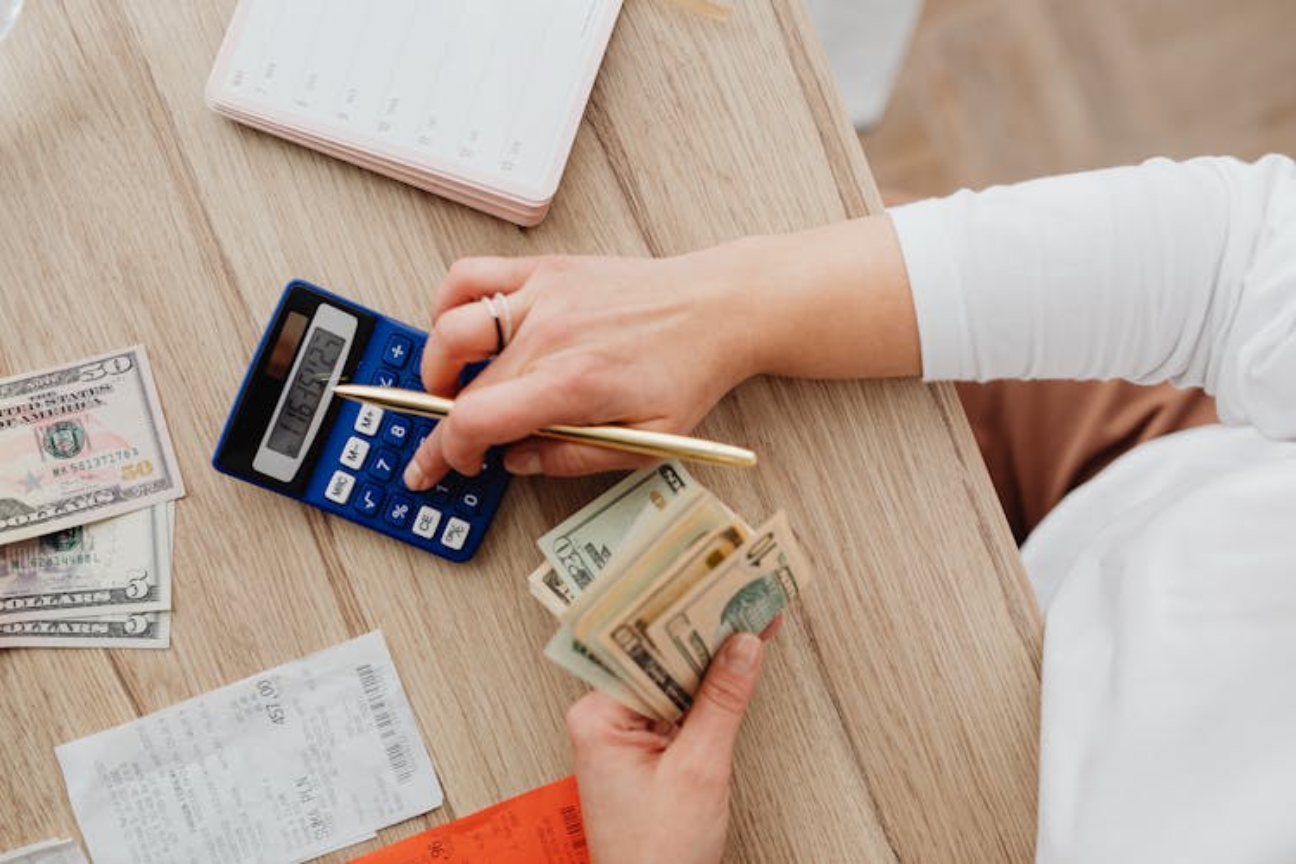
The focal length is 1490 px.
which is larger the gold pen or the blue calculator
gold pen
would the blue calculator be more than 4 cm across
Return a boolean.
true
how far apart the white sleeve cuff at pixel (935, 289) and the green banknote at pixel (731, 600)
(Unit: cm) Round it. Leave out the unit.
15
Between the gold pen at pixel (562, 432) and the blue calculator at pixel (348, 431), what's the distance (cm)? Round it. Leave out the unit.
9
